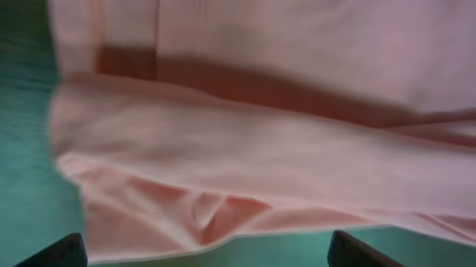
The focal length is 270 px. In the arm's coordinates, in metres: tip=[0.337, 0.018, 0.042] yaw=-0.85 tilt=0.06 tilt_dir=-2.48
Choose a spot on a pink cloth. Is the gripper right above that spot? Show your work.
Pink cloth: at (260, 116)
Going straight down, the gripper lands at: (208, 193)
Offset right in the picture ≈ 0.020 m
Offset up in the picture ≈ 0.035 m
Picture right, in the arm's axes = (cos(yaw), sin(yaw)) = (cos(-0.85), sin(-0.85)) = (0.660, -0.751)
Picture up, in the arm's axes = (-sin(yaw), cos(yaw)) = (0.751, 0.660)
Move = offset right · picture right + offset up · picture up = 0.020 · (0.660, -0.751) + 0.035 · (0.751, 0.660) = (0.039, 0.008) m
Target = tip + move = (0.337, 0.018) + (0.039, 0.008) = (0.376, 0.026) m
Distance to move = √(0.039² + 0.008²) = 0.040 m
Lined up (within 0.02 m)? 0.040 ≥ 0.02, so no
